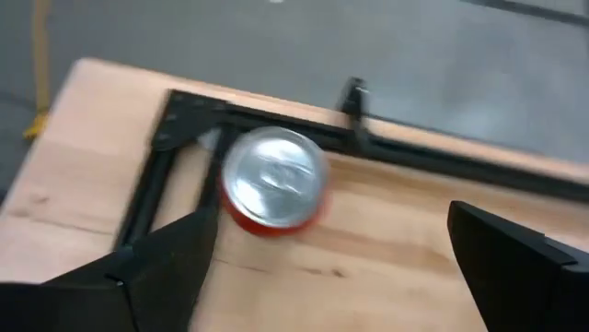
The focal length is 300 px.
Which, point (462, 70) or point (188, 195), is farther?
point (462, 70)

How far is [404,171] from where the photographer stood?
0.301 m

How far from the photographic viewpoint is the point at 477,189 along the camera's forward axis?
300 mm

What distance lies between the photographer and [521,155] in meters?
0.306

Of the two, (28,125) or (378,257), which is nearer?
(378,257)

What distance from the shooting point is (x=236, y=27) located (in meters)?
1.373

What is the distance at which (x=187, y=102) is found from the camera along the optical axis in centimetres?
28.8

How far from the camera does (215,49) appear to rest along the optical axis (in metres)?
1.328

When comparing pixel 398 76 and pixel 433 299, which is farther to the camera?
pixel 398 76

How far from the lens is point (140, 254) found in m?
0.069

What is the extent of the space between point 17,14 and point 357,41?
5.024 feet

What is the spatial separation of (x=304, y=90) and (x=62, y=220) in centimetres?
112.9

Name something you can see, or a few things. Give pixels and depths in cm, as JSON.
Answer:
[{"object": "red can", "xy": [274, 180], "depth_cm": 16.7}]

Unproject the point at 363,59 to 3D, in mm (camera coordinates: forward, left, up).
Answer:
(1371, -312, 501)

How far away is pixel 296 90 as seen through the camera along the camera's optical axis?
1.296 meters

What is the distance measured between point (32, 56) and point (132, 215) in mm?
1487

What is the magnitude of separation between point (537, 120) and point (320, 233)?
1.553 metres

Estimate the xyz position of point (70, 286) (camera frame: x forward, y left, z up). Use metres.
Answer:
(0.049, 0.037, -0.020)
